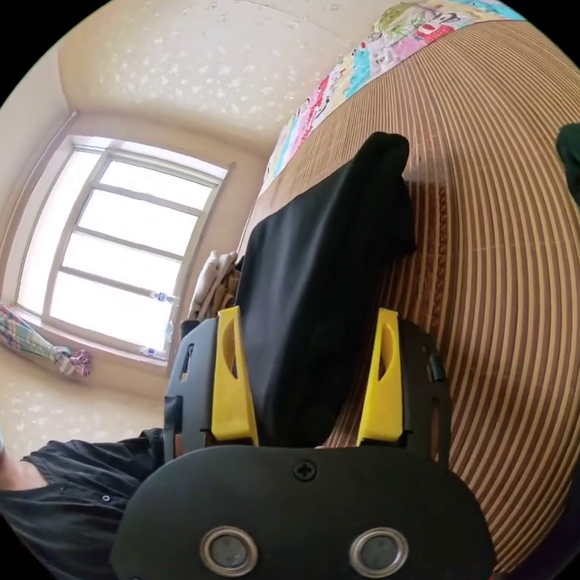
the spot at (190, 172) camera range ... 191.2 cm.
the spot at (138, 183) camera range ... 175.9 cm.
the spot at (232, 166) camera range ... 188.5 cm.
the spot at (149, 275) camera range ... 176.3 cm.
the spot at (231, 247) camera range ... 185.1 cm.
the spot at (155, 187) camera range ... 183.3 cm.
